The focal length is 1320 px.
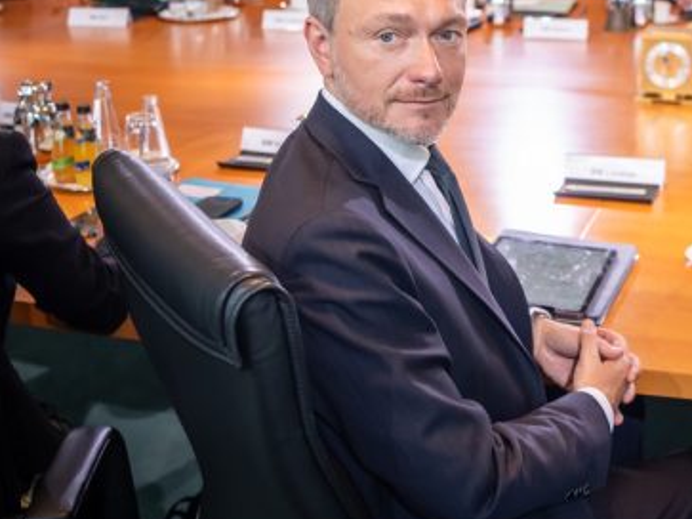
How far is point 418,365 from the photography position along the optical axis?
1427mm

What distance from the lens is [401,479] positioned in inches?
56.2

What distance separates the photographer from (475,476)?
1.44 m

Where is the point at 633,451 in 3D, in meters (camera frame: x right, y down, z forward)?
(0.42, 0.28, 1.92)

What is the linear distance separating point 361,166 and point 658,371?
55 cm

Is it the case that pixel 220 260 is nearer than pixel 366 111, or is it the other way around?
pixel 220 260

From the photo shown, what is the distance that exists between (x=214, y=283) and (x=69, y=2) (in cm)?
411

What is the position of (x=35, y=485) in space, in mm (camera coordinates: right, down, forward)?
(-397, 290, 1768)

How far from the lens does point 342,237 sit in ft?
4.73

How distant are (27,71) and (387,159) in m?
2.43

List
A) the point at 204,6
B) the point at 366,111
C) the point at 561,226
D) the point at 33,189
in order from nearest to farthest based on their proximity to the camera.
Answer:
1. the point at 366,111
2. the point at 33,189
3. the point at 561,226
4. the point at 204,6

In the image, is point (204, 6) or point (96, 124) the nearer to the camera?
point (96, 124)

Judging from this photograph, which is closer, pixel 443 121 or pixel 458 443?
pixel 458 443

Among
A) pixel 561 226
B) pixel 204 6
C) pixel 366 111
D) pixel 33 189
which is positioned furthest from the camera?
pixel 204 6

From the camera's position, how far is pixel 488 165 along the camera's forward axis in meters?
2.82

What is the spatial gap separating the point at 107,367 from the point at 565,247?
1.64 metres

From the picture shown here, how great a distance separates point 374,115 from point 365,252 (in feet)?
1.09

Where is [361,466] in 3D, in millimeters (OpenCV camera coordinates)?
(18, 225, 1457)

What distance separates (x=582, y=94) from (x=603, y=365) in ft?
5.78

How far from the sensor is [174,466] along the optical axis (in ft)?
9.88

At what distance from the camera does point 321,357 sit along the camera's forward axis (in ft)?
4.64

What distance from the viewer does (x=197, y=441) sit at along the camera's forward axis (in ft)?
4.61

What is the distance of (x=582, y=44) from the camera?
4.10 meters
